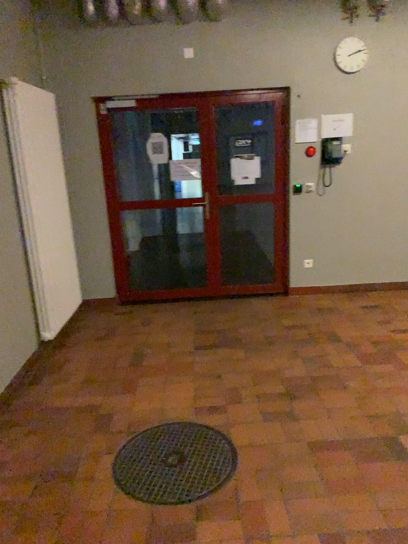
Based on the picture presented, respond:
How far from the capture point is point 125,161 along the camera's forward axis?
465 centimetres

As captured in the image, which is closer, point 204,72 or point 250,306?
point 204,72

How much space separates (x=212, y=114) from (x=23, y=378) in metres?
2.95

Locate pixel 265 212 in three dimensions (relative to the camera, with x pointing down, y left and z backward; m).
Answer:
(-0.58, -0.68, -4.89)

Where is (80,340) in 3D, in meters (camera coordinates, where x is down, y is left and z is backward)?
(0.65, 1.08, -3.98)

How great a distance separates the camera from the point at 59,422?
275 centimetres

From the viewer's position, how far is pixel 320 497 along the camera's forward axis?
2082mm

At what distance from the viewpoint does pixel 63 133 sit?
14.3 ft

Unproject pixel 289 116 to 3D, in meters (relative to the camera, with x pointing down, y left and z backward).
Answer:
(-1.46, -0.84, -4.43)

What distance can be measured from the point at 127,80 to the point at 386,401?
3.53 m

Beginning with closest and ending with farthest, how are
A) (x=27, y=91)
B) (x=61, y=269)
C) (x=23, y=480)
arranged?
1. (x=23, y=480)
2. (x=27, y=91)
3. (x=61, y=269)

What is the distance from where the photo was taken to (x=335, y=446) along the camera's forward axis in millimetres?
2418

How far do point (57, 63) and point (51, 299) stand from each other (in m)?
2.20

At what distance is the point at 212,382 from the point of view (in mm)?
3152

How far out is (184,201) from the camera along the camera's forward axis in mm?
4695

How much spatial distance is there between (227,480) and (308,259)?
2.99m

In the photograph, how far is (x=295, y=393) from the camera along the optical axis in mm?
2965

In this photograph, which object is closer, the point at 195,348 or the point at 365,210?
the point at 195,348

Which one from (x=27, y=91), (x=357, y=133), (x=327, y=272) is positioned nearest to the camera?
(x=27, y=91)

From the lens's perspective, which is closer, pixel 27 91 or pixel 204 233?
pixel 27 91

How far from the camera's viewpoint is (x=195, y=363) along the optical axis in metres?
3.44

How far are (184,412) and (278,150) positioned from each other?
2.83 metres

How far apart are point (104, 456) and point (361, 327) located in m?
2.48
